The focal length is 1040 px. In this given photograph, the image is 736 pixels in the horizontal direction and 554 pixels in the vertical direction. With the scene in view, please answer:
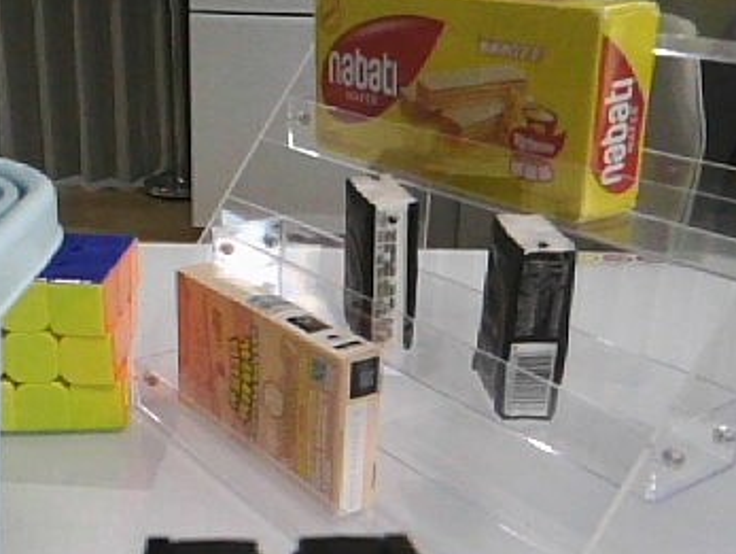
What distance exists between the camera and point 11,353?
1.786 ft

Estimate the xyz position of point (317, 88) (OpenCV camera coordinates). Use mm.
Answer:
(-29, -106, 596)

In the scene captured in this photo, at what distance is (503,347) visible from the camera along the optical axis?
436mm

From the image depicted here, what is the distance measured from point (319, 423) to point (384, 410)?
133 mm

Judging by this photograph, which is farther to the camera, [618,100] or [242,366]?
[242,366]

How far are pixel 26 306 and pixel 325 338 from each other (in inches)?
6.58

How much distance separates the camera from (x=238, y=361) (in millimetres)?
540

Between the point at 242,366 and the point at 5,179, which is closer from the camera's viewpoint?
the point at 5,179

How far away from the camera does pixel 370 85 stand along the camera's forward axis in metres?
0.560

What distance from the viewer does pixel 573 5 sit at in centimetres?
45.3

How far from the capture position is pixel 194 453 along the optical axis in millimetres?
550

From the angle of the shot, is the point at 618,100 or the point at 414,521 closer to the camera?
the point at 618,100

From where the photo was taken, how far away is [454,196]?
0.527m

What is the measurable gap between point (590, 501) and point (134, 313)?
27.9 cm

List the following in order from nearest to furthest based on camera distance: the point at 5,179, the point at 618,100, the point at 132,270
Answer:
1. the point at 5,179
2. the point at 618,100
3. the point at 132,270

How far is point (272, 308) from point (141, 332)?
20.2cm

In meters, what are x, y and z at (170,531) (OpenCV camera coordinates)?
(-0.093, 0.120, 0.481)

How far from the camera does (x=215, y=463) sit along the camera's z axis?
1.776 ft

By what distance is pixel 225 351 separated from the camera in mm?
548

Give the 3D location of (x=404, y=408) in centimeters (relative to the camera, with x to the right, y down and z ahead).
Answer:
(2.1, 7.8, 62.3)

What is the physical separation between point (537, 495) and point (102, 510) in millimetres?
218

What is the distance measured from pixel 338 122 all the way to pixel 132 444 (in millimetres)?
212

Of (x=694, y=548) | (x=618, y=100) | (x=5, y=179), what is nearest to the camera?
(x=5, y=179)
